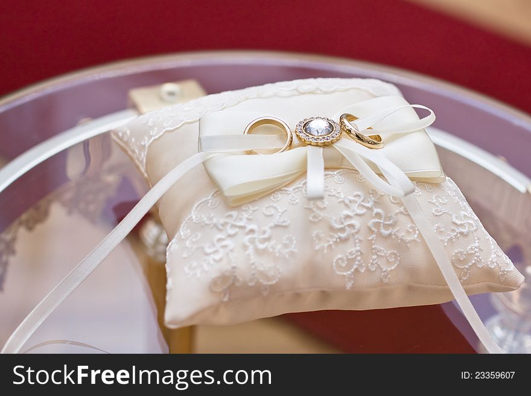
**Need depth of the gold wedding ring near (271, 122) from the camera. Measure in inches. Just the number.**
16

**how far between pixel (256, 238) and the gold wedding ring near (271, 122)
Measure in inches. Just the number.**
2

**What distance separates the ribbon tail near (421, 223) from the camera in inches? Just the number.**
15

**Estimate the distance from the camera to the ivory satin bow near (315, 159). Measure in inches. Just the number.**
15

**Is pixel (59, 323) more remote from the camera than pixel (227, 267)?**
Yes.

